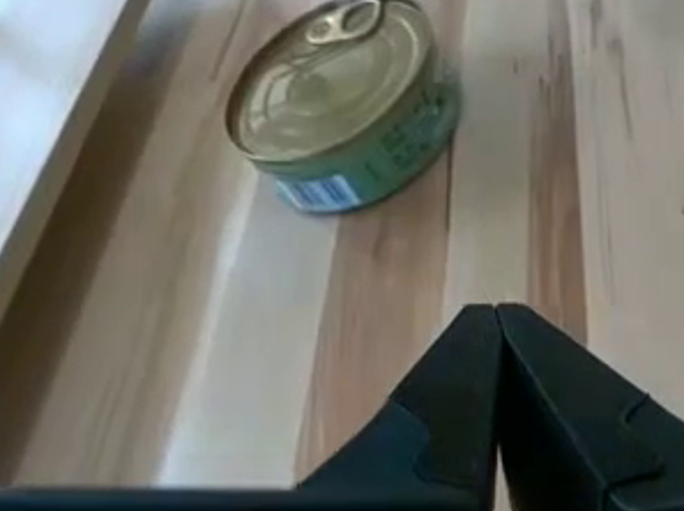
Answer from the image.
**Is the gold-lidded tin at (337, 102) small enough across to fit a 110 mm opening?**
yep

